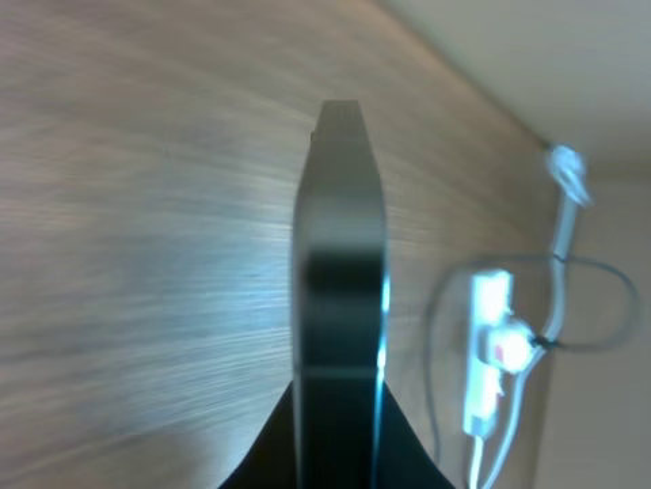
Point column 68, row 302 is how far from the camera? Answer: 18.8 centimeters.
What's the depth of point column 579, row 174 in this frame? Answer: 77.0 centimeters.
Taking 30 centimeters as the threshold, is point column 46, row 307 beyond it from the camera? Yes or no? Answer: No.
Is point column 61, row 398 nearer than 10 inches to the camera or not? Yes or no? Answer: Yes.
